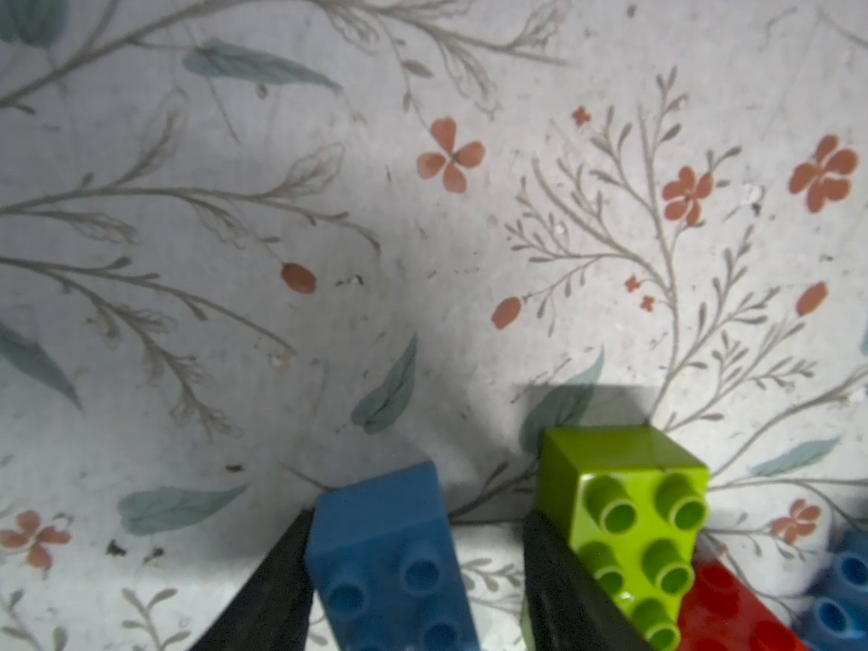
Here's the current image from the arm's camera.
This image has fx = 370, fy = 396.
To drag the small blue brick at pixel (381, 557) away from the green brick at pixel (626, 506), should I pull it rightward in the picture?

No

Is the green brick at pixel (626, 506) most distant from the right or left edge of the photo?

Left

